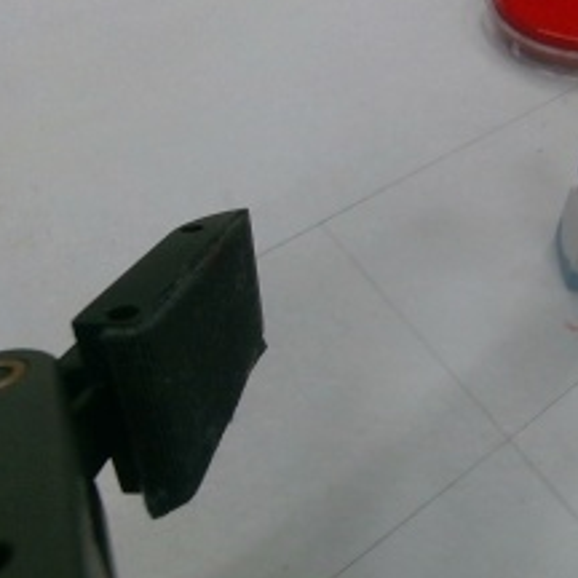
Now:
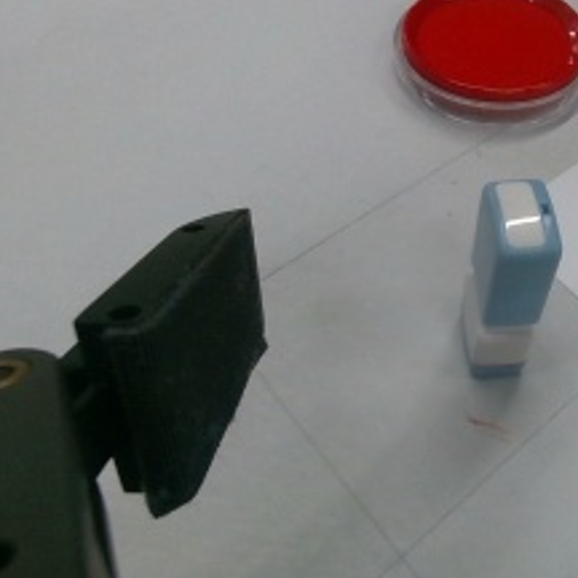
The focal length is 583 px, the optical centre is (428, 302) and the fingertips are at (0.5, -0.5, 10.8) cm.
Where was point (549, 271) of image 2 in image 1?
out of view
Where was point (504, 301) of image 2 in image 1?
out of view
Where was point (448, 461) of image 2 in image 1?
[548, 359]
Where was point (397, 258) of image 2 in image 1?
[492, 186]
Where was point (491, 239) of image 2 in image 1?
out of view
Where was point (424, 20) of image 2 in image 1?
out of view
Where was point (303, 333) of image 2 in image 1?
[406, 245]
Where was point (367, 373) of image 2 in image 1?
[468, 281]
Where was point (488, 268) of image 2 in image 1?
out of view
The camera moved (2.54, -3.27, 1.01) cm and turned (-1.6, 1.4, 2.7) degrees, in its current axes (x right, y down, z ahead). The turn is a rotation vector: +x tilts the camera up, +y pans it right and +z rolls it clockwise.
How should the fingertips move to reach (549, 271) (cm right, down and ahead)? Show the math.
Same point in image 1: out of view, so can't triangulate
Depth ≈ 12.7 cm
Right of the camera = (x - centre x) × depth / focal length = (549 - 428) × 12.7 / 583 = 2.6 cm
Down from the camera = (y - centre y) × depth / focal length = (271 - 302) × 12.7 / 583 = -0.7 cm
From the fingertips = (right, down, depth) - fingertips = (2.6, -0.7, 12.7) - (0.5, -0.5, 10.8) = (2.1, -0.2, 1.9) cm
Between the fingers? no
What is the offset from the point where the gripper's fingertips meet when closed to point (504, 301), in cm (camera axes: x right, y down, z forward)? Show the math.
Same point in image 1: out of view, so can't triangulate
Depth ≈ 13.7 cm
Right of the camera = (x - centre x) × depth / focal length = (504 - 428) × 13.7 / 583 = 1.8 cm
Down from the camera = (y - centre y) × depth / focal length = (301 - 302) × 13.7 / 583 = 0.0 cm
From the fingertips = (right, down, depth) - fingertips = (1.8, 0.0, 13.7) - (0.5, -0.5, 10.8) = (1.3, 0.5, 2.9) cm
Between the fingers? no
